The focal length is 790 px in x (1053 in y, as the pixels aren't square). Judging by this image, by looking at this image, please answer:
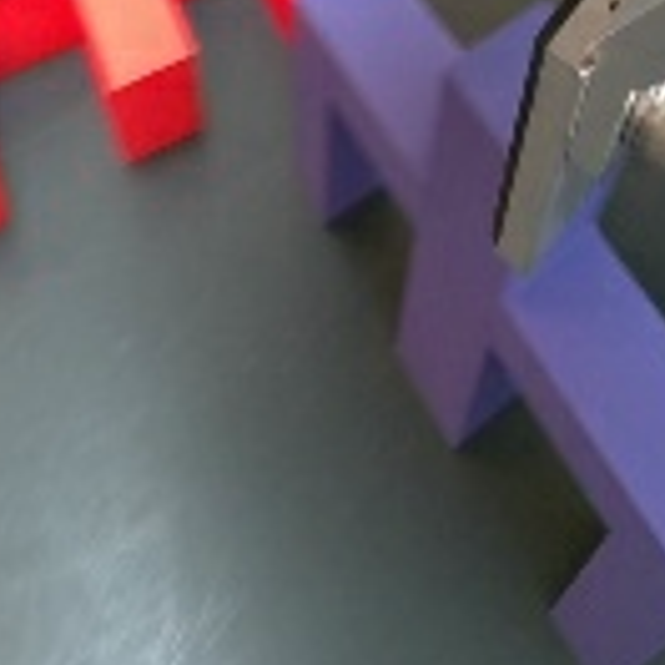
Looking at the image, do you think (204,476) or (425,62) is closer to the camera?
(425,62)

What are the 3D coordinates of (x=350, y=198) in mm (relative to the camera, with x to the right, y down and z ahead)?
(6, -35, 273)

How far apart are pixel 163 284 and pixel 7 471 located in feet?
0.21

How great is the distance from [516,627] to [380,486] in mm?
47

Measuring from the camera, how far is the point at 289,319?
0.850 feet

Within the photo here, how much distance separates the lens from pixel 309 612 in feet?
0.74

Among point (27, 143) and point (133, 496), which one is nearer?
point (133, 496)

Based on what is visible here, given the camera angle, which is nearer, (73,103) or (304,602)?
(304,602)

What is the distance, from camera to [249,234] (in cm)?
27.0

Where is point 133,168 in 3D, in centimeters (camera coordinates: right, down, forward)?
(-7.2, -4.4, 27.9)

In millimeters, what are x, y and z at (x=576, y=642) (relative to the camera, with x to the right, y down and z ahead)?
(65, 62, 221)

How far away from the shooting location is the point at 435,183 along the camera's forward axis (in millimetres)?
192

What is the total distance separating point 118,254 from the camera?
26.5cm

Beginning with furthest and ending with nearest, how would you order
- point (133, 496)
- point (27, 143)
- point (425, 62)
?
point (27, 143), point (133, 496), point (425, 62)

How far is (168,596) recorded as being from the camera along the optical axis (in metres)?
0.23

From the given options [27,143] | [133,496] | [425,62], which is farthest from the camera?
[27,143]

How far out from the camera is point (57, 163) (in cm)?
27.7

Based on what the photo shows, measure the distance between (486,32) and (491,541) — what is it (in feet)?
0.43

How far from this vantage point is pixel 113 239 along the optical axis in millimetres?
267

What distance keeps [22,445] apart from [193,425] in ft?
0.17

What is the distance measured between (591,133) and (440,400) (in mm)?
133

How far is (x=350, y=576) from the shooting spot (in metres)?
0.23

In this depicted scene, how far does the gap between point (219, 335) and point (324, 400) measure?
3.8cm
